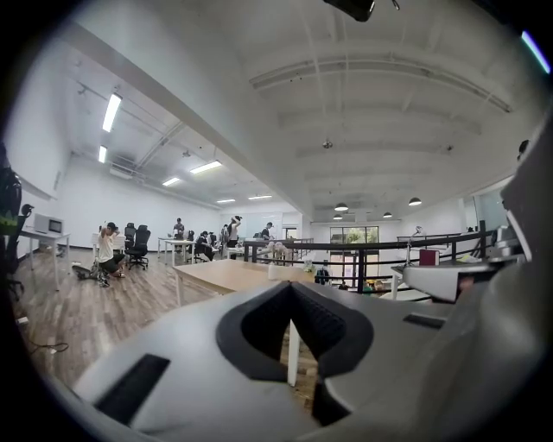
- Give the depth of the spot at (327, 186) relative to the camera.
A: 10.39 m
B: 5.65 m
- B
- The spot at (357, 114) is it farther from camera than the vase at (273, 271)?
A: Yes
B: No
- A
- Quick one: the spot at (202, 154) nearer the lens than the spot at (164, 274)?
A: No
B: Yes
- A
